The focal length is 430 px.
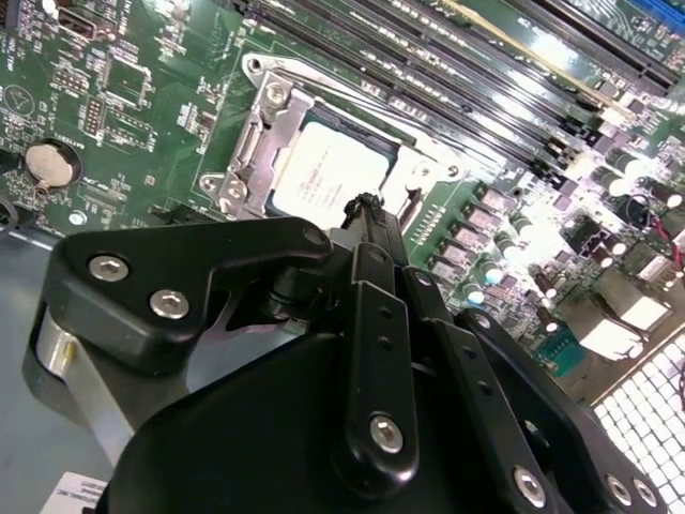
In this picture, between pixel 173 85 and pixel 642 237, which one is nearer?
pixel 173 85

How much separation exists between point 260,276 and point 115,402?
0.147 ft

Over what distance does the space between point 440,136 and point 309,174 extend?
5.8 cm

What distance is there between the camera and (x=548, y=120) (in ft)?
0.57

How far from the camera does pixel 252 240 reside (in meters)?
0.10

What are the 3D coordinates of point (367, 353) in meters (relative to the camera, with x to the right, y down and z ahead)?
(0.005, 0.018, 0.078)

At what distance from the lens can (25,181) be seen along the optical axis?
198 mm

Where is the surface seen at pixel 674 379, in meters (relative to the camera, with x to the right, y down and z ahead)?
(0.143, 0.054, 0.180)

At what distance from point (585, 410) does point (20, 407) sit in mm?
246

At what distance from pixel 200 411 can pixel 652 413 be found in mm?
203

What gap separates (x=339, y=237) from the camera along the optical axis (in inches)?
5.27

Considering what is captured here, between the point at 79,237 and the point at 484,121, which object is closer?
the point at 79,237

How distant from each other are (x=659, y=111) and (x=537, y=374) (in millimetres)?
140

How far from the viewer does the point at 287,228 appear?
110 millimetres

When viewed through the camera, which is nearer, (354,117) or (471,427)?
(471,427)

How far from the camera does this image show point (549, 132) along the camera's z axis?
6.95 inches

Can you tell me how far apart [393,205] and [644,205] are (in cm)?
11.8

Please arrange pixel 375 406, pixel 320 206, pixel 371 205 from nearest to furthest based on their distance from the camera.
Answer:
pixel 375 406 → pixel 371 205 → pixel 320 206

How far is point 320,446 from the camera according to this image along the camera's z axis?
65 mm

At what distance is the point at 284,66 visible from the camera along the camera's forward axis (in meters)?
0.17

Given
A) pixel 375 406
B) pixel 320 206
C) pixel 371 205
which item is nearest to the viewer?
pixel 375 406

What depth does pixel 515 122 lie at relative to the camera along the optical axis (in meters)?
0.18

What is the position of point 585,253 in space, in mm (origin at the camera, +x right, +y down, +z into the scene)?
(115, 0, 197)
